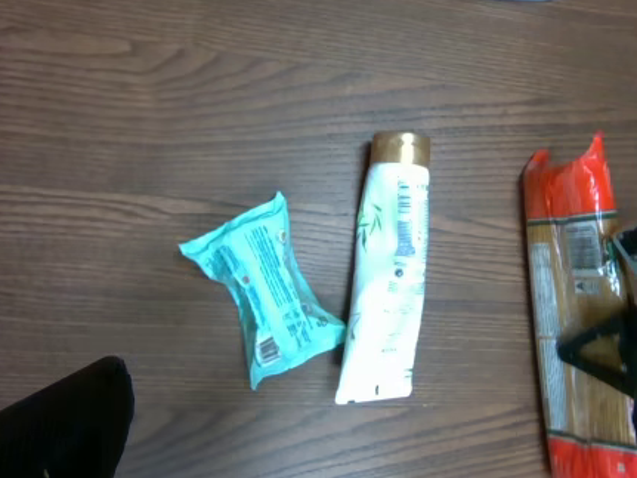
How far left/right must the TCP travel to sit in line with the green packet near (244, 253)? I need it in centimeters. Round it.
=> Just about 10cm left.
Is the white tube near (395, 206) positioned less than 60cm from the arm's fingertips? (yes/no)
=> yes
Please report the distance between the fingertips and the gold cap near (398, 147). I need it in centimeters. Round it.
=> The gold cap near (398, 147) is 29cm away.
Tell me the distance from the viewpoint to the green packet near (244, 253). I need it in centimeters. Round it.
=> Roughly 35cm.
